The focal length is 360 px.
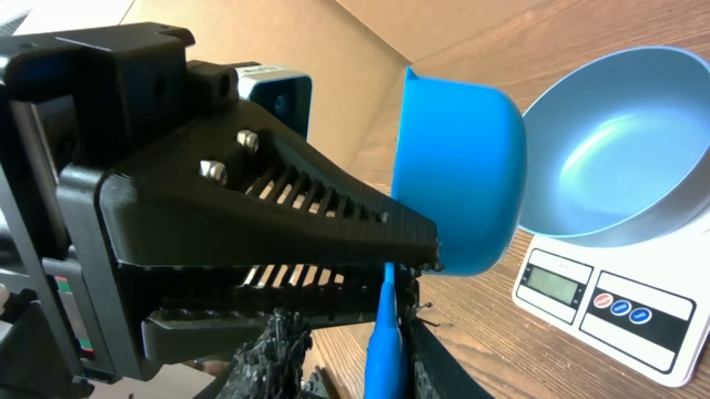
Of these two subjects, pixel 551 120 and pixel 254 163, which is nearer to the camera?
pixel 254 163

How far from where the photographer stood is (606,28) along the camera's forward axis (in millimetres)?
458

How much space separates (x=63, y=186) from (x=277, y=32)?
0.881 m

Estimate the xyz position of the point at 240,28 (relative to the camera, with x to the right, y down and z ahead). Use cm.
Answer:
(-25.5, -39.0, 82.2)

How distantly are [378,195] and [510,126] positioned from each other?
1.98 inches

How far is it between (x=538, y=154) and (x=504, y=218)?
294mm

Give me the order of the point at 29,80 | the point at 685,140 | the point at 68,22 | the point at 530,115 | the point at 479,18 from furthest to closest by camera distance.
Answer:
the point at 68,22 → the point at 479,18 → the point at 530,115 → the point at 685,140 → the point at 29,80

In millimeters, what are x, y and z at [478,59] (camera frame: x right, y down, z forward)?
(250, -273, 704)

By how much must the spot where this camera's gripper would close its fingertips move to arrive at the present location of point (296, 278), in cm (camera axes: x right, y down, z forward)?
(-1.7, -1.0, 1.6)

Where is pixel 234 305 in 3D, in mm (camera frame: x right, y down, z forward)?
(-32, 30, 99)

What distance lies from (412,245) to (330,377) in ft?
1.944

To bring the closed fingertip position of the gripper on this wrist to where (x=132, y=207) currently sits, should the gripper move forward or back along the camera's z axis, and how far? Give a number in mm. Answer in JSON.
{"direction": "back", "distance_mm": 23}

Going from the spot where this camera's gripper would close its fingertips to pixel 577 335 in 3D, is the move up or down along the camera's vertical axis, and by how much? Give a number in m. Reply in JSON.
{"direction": "down", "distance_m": 0.081}

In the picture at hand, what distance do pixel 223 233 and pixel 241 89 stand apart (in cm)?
8.4

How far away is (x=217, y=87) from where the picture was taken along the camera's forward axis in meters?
0.109

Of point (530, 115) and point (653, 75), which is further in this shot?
point (530, 115)

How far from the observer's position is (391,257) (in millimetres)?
94

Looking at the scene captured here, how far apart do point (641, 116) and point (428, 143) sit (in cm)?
31.0

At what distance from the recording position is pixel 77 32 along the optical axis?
0.083 meters

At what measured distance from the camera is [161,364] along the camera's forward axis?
0.103 meters

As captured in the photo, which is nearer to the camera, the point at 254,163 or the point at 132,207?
the point at 132,207

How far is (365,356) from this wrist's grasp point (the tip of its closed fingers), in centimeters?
50.8

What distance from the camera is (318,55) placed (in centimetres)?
90.0

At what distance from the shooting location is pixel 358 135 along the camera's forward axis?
0.986 meters

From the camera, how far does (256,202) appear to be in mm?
84

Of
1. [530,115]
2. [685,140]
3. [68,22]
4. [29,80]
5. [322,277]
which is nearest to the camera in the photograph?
[29,80]

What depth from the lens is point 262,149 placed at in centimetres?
11.4
